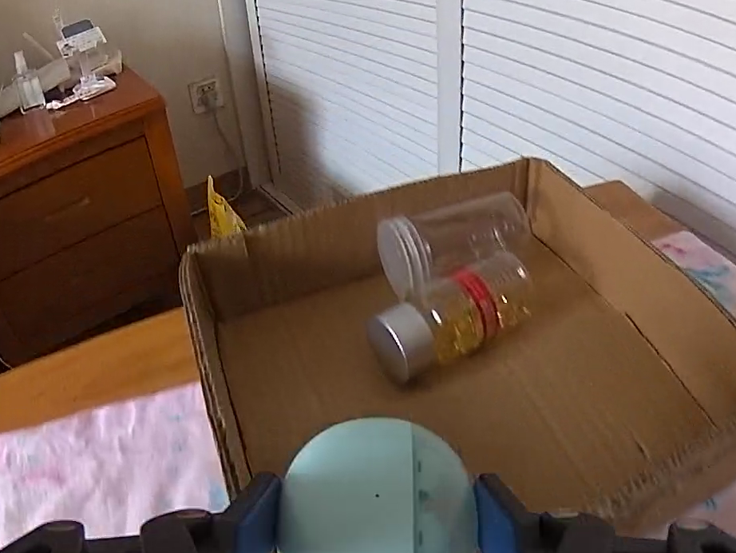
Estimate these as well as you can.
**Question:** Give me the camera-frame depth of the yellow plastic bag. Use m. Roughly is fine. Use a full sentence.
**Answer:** From the viewpoint of this photo, the yellow plastic bag is 1.00 metres away.

